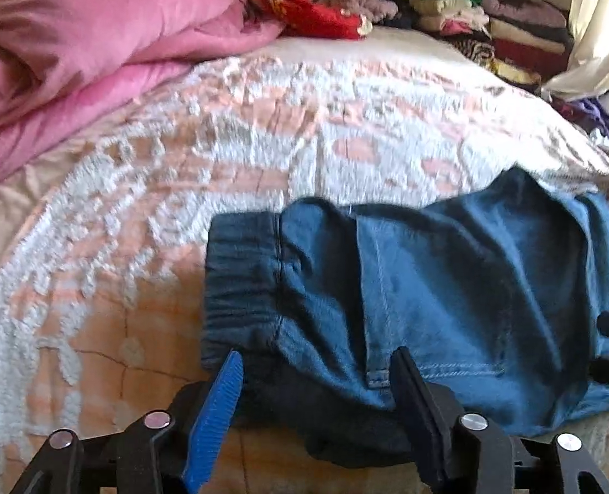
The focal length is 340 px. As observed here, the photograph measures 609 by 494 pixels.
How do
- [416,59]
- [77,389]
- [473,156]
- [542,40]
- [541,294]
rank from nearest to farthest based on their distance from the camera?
1. [77,389]
2. [541,294]
3. [473,156]
4. [416,59]
5. [542,40]

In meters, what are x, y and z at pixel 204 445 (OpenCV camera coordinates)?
(-0.025, 0.048, 0.070)

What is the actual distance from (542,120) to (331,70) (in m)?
0.47

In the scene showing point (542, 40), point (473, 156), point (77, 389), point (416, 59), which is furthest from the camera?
point (542, 40)

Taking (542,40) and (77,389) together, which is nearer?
(77,389)

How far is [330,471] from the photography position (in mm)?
154

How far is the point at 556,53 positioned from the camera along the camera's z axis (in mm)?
1285

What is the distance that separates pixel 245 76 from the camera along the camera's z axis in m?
0.50

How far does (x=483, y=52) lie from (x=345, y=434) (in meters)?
1.85

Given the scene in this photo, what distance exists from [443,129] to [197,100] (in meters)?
0.34

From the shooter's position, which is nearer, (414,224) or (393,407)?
(393,407)

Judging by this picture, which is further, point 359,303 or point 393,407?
point 359,303

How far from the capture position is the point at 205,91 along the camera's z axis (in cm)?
46.4

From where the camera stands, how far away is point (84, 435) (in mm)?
141

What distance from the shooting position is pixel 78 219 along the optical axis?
25.5cm

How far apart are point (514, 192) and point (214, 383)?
0.29 metres

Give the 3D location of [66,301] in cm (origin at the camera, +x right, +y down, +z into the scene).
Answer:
(-16.3, 3.4, 19.0)

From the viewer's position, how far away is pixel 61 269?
20.7 centimetres

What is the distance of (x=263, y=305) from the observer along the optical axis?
150 millimetres

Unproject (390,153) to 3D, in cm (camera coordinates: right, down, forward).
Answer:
(9.1, -10.1, 34.7)

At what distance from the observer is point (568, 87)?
121.1cm

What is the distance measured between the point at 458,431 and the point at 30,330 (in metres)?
0.24

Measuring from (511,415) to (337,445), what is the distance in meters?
0.11
